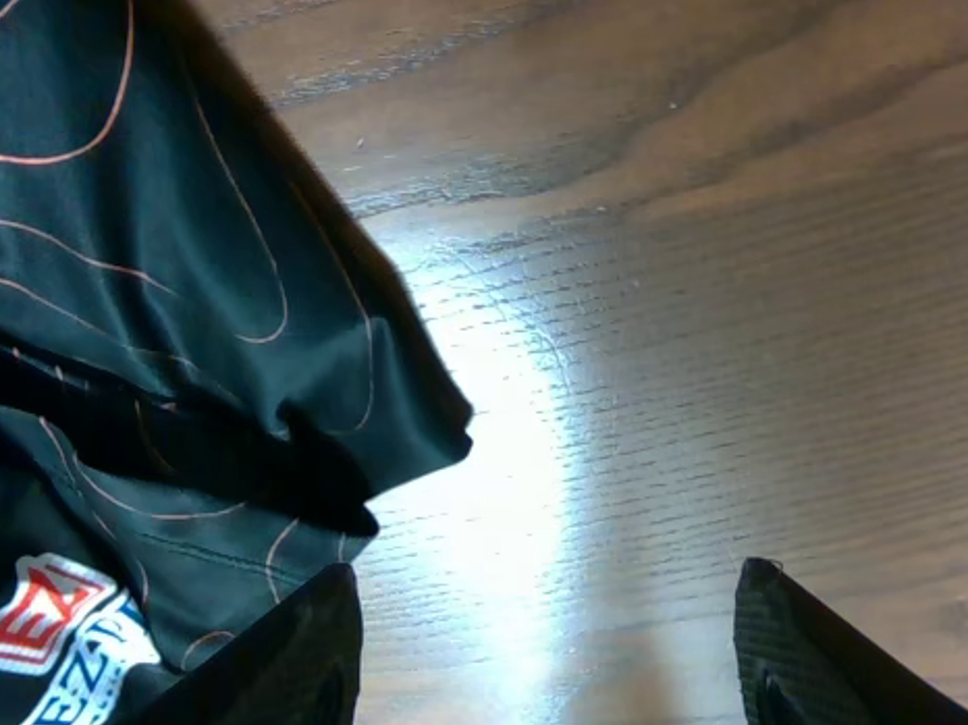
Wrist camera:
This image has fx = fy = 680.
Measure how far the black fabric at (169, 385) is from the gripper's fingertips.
142 mm.
